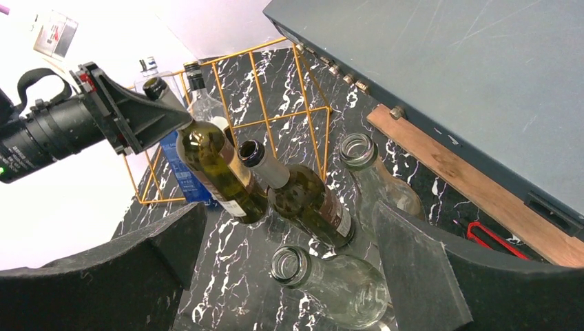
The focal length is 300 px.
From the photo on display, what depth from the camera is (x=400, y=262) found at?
0.372 feet

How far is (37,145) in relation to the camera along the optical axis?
303 mm

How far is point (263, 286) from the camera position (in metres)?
0.544

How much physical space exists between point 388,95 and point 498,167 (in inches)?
3.96

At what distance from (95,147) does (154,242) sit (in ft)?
2.792

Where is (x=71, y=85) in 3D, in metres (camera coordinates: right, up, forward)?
(-0.227, 0.086, 0.303)

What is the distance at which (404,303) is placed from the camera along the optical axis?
110mm

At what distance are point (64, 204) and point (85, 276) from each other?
869mm

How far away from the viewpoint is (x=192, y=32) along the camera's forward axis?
907mm

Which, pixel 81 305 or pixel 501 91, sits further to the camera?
pixel 501 91

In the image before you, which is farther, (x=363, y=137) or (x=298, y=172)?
(x=298, y=172)

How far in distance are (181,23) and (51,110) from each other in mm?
690

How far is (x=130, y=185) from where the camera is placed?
85.1 cm

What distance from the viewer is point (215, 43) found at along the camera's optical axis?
0.922m

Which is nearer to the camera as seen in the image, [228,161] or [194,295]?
[228,161]

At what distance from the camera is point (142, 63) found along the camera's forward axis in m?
0.570

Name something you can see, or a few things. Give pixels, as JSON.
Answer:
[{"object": "clear bottle", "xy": [334, 283]}, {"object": "rack", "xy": [259, 87]}]

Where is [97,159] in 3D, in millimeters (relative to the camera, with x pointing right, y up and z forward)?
(-527, 24, 799)
